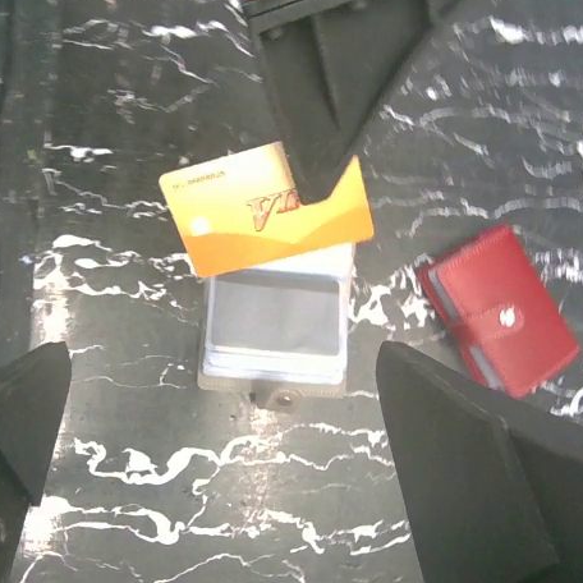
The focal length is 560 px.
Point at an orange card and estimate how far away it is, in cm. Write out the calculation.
Pixel: (246, 225)
Opposite edges: (253, 149), (279, 258)
Size in pixels = sqrt((279 - 253)^2 + (258 - 149)^2) = 112 px
Actual size ≈ 5.1 cm
Depth = focal length * actual size / size in pixels = 560 * 5.1 / 112 = 25.5 cm
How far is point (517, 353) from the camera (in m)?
0.38
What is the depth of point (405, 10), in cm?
19.4
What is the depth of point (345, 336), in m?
0.38
